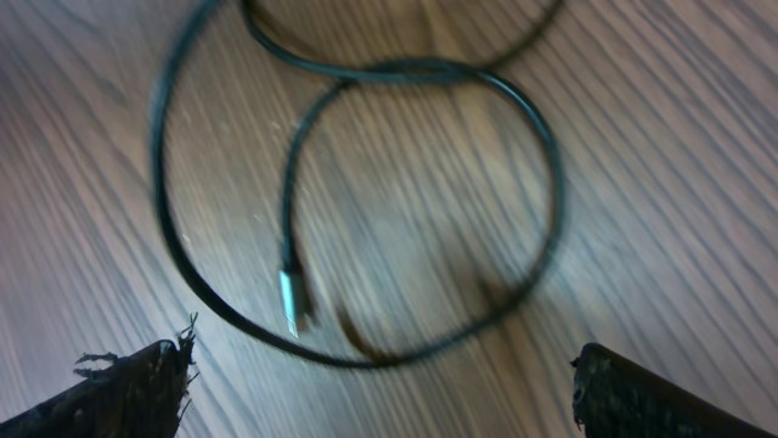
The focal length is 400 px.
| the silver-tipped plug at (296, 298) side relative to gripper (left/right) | left |
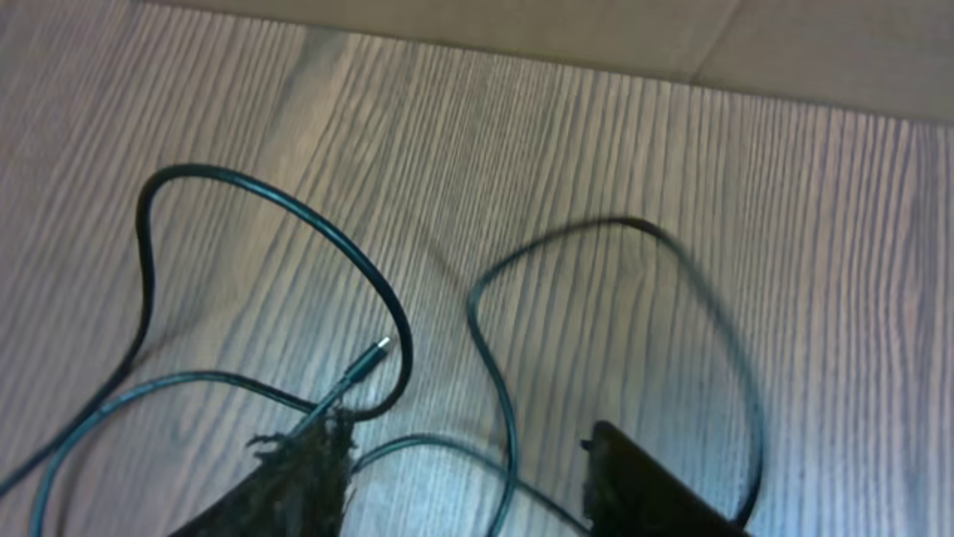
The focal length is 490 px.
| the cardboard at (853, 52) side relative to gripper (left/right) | right |
